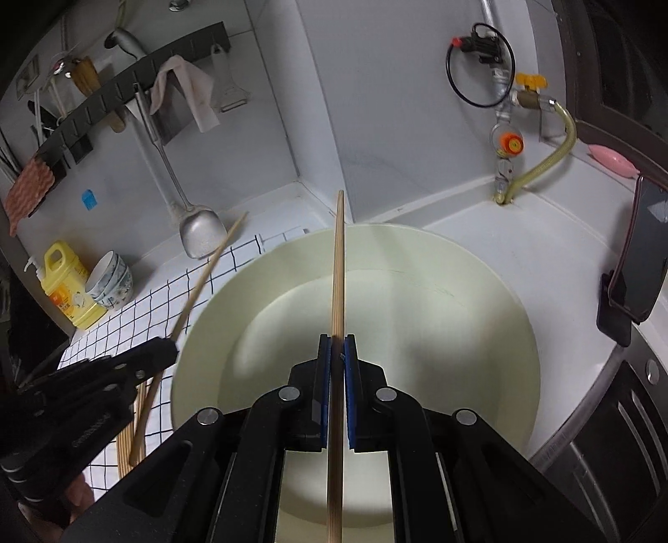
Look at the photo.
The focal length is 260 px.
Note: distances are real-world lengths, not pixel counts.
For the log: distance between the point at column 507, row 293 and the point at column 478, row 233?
20.6 cm

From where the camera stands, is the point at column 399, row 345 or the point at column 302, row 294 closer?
The point at column 399, row 345

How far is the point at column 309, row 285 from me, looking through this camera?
29.7 cm

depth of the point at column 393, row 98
24.3 cm

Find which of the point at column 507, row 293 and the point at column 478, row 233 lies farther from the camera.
The point at column 478, row 233

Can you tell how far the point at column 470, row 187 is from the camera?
36.2 cm

